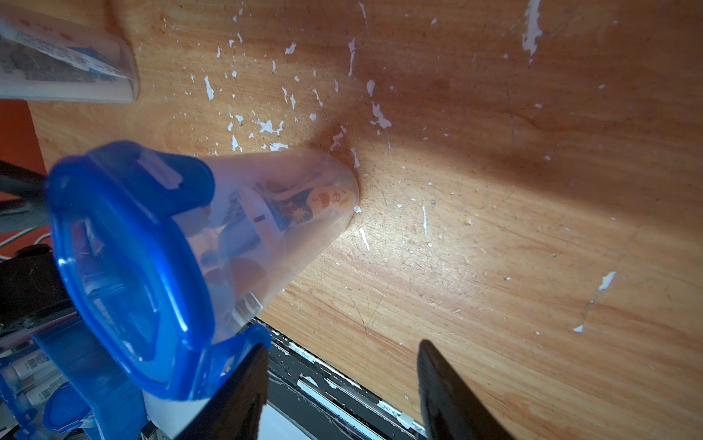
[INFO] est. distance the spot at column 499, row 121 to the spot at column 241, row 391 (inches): 6.8
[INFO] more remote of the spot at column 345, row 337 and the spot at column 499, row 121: spot at column 345, row 337
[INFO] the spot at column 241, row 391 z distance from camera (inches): 2.8
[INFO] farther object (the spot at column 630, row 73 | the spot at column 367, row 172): spot at column 367, row 172
